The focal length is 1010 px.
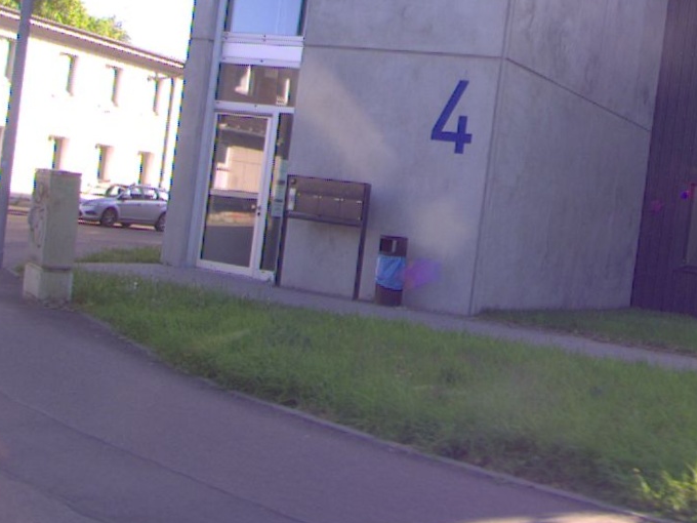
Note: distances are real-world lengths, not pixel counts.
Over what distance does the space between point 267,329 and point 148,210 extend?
26921 millimetres

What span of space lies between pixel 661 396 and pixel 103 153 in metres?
37.6

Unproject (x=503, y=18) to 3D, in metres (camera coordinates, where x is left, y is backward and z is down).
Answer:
(-2.11, -13.67, -3.20)

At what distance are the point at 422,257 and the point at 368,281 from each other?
940mm

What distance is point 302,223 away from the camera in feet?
49.1

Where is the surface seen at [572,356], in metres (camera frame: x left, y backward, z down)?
(-2.33, -10.35, 0.96)

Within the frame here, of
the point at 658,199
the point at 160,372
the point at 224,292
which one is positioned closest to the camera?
the point at 160,372

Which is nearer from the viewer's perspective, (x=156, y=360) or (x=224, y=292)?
(x=156, y=360)

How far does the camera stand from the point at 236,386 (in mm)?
7818

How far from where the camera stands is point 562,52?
15170mm

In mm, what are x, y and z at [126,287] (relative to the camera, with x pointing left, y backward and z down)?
(2705, -13589, 305)

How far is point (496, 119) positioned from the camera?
540 inches

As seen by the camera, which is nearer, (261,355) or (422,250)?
(261,355)

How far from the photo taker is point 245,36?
672 inches

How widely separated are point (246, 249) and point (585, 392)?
10.3 meters

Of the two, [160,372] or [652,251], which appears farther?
[652,251]

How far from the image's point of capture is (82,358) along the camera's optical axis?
29.2 ft

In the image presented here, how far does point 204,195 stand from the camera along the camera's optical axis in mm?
16743

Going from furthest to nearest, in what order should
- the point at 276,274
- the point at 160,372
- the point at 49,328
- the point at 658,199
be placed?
the point at 658,199
the point at 276,274
the point at 49,328
the point at 160,372

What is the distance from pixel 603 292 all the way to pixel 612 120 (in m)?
3.02

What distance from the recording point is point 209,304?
1249 cm

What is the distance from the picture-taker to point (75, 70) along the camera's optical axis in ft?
136

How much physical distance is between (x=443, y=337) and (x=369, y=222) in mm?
3996
